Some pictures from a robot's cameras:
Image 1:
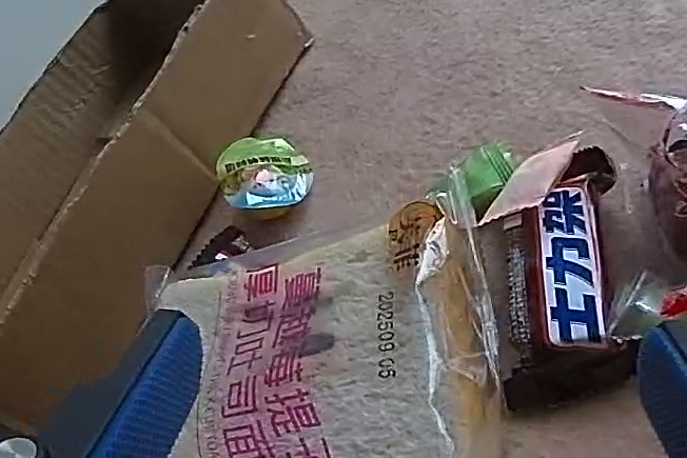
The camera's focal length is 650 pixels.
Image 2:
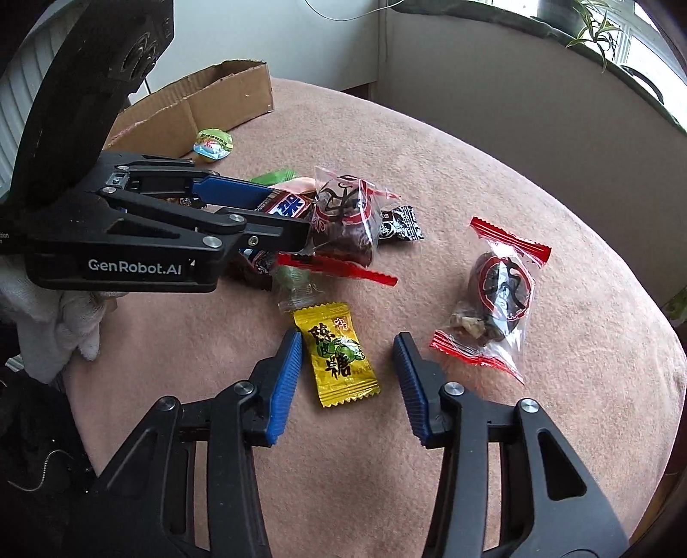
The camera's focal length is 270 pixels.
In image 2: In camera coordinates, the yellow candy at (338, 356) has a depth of 4.4 inches.
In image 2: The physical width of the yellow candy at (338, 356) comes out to 1.0 inches.
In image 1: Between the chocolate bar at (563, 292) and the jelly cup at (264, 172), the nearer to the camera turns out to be the chocolate bar.
